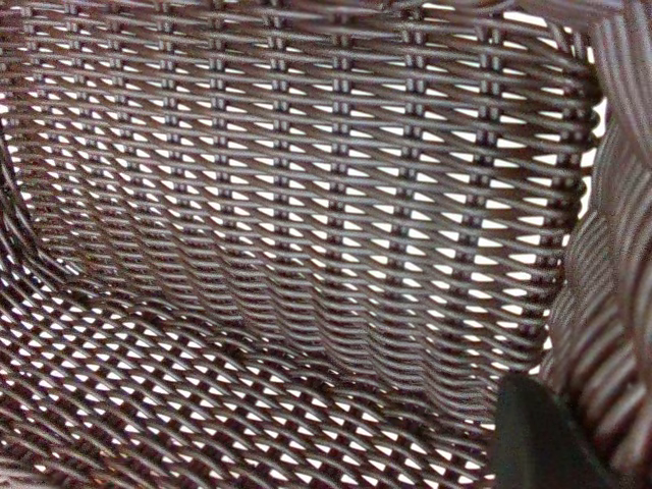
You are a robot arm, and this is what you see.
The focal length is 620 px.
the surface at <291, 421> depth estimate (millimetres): 233
